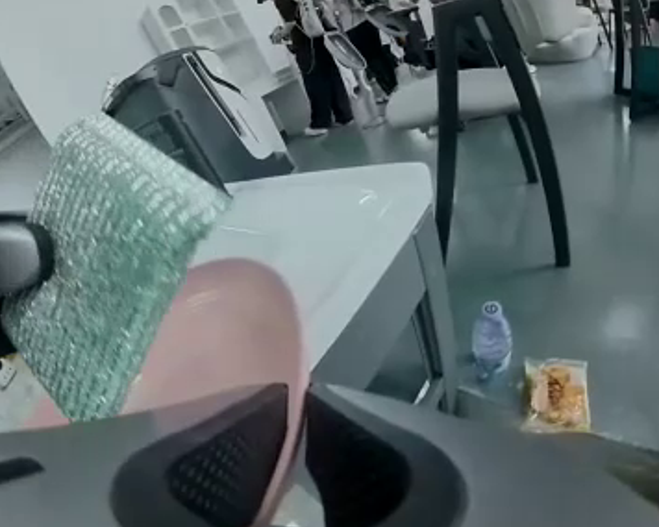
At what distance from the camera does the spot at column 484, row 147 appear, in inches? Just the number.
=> 46.9
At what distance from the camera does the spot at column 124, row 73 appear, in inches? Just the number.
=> 66.4
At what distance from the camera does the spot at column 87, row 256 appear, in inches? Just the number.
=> 3.2
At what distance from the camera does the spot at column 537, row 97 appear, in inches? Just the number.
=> 15.6
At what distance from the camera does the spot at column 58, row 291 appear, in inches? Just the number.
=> 3.3
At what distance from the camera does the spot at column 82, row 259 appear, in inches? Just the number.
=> 3.2
